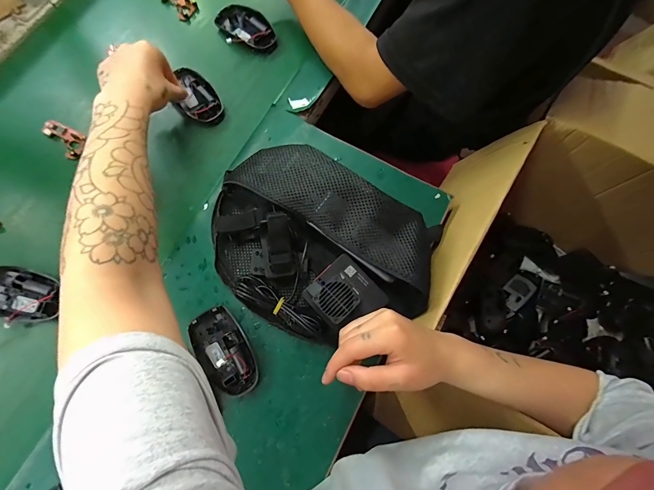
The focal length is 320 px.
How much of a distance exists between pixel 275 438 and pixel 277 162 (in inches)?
12.89

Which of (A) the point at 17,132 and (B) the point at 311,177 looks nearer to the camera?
(B) the point at 311,177

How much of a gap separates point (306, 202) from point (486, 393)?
273 mm

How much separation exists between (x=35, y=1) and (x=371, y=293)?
0.691m

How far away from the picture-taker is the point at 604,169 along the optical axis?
471 millimetres

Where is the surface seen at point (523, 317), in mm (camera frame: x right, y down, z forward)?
(384, 142, 624)

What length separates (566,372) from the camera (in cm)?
34.7

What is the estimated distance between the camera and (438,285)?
1.280ft

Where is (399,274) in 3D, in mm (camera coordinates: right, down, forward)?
(80, 33, 353)

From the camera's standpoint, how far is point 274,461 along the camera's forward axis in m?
0.361

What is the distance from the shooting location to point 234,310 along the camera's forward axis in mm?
406

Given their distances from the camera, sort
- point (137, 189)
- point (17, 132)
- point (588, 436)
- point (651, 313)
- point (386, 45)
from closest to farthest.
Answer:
1. point (137, 189)
2. point (588, 436)
3. point (386, 45)
4. point (17, 132)
5. point (651, 313)

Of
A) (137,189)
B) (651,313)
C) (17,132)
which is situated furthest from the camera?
(651,313)

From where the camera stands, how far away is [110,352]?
18.6cm

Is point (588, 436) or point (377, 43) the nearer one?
point (588, 436)

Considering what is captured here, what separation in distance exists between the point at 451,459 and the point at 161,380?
0.847ft

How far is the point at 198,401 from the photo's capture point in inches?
7.57

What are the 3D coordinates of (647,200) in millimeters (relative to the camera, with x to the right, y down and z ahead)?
(490, -69, 487)

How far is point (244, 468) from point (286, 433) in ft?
0.183

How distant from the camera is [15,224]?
504mm

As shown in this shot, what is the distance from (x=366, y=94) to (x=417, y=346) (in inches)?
13.94

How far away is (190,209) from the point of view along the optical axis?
44.0cm
